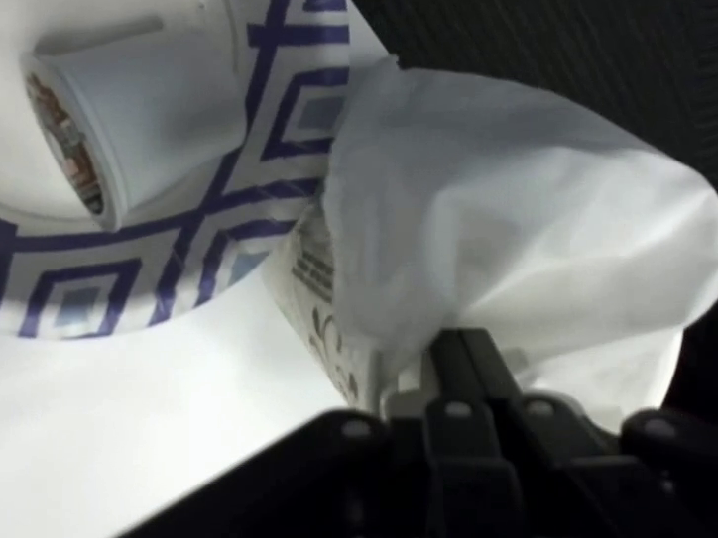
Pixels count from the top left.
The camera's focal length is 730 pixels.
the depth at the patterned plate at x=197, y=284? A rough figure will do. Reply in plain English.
The camera is separated from the patterned plate at x=197, y=284 by 20 centimeters.
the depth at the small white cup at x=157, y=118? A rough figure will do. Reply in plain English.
The camera is separated from the small white cup at x=157, y=118 by 18 centimeters.
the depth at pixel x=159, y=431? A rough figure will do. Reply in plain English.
The camera is separated from pixel x=159, y=431 by 25 centimeters.
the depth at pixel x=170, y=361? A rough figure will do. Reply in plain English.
The camera is separated from pixel x=170, y=361 by 24 centimeters.
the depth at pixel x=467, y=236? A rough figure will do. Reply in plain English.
The camera is separated from pixel x=467, y=236 by 17 centimeters.
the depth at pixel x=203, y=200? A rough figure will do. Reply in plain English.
The camera is separated from pixel x=203, y=200 by 22 centimeters.
